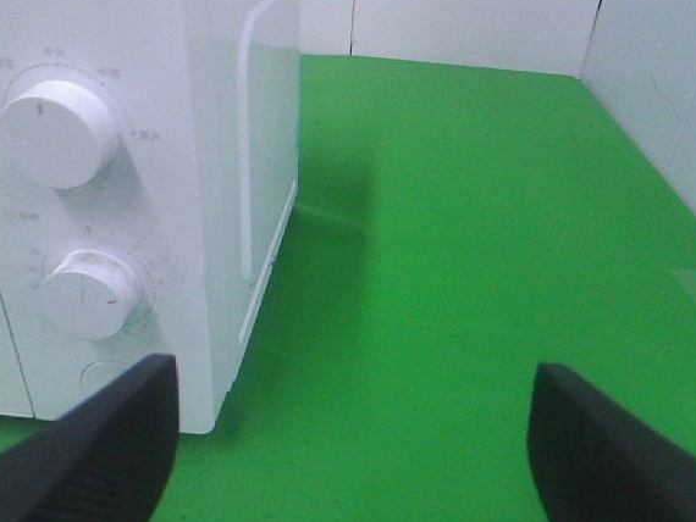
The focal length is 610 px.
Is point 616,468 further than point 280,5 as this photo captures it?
No

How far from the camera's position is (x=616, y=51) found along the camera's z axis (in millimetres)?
811

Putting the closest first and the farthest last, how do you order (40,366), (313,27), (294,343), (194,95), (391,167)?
(194,95), (40,366), (294,343), (391,167), (313,27)

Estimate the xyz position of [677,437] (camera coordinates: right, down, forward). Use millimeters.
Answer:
(195, 104, 364)

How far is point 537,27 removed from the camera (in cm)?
92.1

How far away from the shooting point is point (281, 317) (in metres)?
0.429

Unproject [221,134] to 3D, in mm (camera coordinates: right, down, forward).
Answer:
(-56, -56, 271)

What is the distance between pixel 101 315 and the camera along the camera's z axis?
261mm

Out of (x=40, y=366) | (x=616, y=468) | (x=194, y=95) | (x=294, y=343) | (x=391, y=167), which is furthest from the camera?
(x=391, y=167)

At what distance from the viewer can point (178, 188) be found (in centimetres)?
24.6

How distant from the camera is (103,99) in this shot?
0.227 metres

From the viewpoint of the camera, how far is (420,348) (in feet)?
1.354

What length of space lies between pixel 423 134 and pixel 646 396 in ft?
1.426

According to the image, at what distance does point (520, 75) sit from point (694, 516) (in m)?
1.004

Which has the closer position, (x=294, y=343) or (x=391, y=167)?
(x=294, y=343)

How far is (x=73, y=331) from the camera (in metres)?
0.265

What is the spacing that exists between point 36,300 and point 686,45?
664mm

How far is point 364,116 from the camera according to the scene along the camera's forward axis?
776 millimetres

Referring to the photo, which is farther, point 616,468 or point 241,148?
point 241,148

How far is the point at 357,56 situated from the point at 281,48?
64.3 cm

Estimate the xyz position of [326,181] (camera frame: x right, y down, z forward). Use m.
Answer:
(-0.022, -0.081, 0.614)

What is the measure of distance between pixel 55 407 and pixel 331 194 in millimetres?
337

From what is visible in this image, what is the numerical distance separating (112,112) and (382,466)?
0.724 ft
